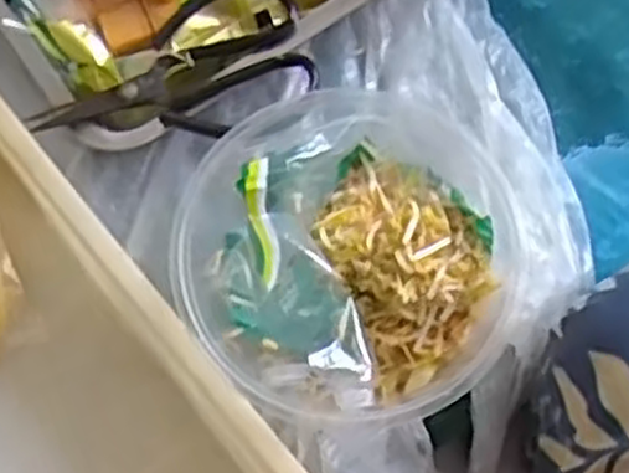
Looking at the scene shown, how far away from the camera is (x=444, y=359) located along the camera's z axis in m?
0.474

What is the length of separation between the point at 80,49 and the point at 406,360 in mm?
237

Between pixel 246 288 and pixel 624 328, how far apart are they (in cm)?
18.8

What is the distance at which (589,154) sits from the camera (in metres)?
0.532

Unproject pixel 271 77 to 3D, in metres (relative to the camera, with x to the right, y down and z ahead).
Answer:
(-0.025, -0.094, 0.558)

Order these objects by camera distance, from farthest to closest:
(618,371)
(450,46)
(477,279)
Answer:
1. (450,46)
2. (477,279)
3. (618,371)

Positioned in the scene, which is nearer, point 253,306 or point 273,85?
point 253,306

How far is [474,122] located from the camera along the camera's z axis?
52.4 cm

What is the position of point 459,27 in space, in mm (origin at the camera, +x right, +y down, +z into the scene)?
(85, -122, 547)

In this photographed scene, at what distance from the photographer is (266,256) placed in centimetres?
45.9

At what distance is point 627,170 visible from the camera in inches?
20.80

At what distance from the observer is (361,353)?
0.452 metres

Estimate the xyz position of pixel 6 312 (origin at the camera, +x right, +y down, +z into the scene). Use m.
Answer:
(-0.166, 0.041, 0.515)

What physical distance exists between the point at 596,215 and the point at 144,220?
0.832 feet

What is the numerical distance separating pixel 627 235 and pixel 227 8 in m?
0.259

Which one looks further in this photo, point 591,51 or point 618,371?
point 591,51

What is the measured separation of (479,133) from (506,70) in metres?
0.047

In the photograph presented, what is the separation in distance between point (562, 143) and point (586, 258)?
7.4 centimetres

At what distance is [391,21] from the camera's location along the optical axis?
1.835 ft

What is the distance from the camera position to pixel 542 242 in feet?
1.597

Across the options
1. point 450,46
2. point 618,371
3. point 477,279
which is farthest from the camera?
point 450,46

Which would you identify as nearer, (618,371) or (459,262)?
(618,371)

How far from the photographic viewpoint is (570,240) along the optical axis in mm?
488
